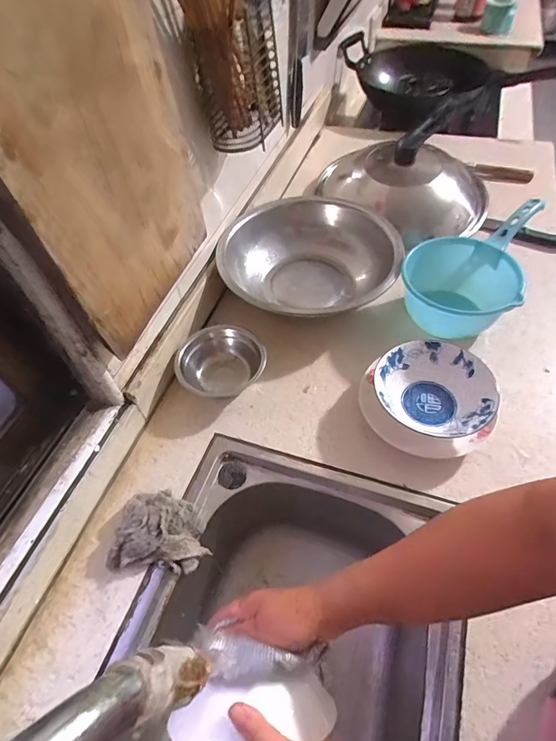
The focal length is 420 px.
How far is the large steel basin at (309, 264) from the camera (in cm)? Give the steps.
Opposite edges: (217, 245), (400, 271)
Real size ≈ 32.8 cm
Size in pixels = √((400 - 217)² + (271 - 245)²) = 185 px
Depth = focal length × real size / size in pixels = 420 × 32.8 / 185 = 74.5 cm
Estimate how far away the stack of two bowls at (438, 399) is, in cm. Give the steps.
Opposite edges: (358, 399), (500, 399)
Real size ≈ 20.1 cm
Size in pixels = 500 - 358 = 142 px
Depth = focal length × real size / size in pixels = 420 × 20.1 / 142 = 59.5 cm
